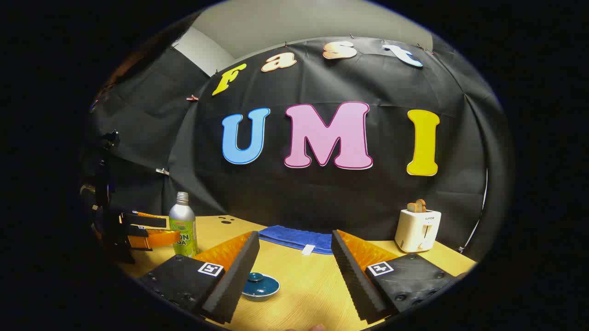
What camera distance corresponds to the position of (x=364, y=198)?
0.54 metres

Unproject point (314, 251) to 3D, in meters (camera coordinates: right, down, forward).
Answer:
(0.064, 0.328, 0.445)

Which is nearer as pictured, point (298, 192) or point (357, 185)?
point (357, 185)

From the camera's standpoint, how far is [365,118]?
0.53 metres

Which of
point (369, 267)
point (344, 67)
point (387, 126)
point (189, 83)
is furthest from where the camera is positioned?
point (189, 83)

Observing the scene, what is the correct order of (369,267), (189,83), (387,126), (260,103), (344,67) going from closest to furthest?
(369,267) → (387,126) → (344,67) → (260,103) → (189,83)

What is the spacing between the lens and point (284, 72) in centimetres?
75.7

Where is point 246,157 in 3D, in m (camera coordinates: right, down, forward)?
(-0.266, -0.071, 0.759)

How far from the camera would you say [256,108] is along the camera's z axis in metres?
0.78

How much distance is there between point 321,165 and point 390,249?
0.49 m

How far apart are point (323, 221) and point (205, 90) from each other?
1.76m

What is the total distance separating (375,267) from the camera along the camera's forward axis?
0.06 m

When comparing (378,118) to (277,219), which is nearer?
(378,118)

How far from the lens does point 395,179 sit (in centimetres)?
48.0

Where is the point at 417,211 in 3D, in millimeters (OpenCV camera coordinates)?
(419, 164, 360)

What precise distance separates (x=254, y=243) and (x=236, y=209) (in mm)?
793

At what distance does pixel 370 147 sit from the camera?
521mm

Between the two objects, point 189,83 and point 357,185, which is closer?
point 357,185

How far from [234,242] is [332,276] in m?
0.33

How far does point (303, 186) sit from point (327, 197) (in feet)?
0.40

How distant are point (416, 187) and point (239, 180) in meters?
0.87

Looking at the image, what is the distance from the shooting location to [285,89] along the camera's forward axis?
724mm

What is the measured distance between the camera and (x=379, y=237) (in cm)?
50.7
